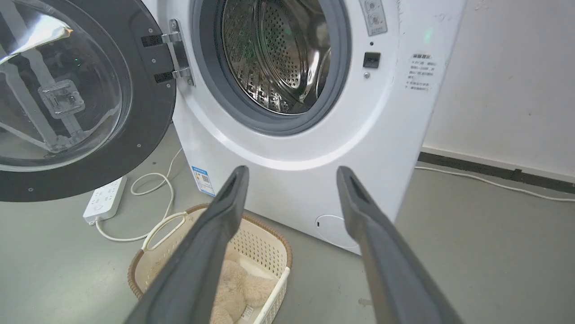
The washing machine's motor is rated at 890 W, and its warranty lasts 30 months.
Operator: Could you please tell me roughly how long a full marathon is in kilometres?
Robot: A full marathon is about 42.2 kilometres long.
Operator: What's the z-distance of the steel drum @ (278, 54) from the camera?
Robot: About 73.5 centimeters
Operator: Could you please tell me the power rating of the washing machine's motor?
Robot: The washing machine's motor is rated at 890 W.
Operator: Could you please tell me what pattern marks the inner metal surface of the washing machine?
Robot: Many small holes
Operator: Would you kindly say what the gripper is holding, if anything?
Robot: The gripper isn't holding anything; its fingers are open and empty.
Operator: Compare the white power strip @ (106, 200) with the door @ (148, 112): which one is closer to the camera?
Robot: The door
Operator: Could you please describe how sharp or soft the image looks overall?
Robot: Slightly soft and hazy
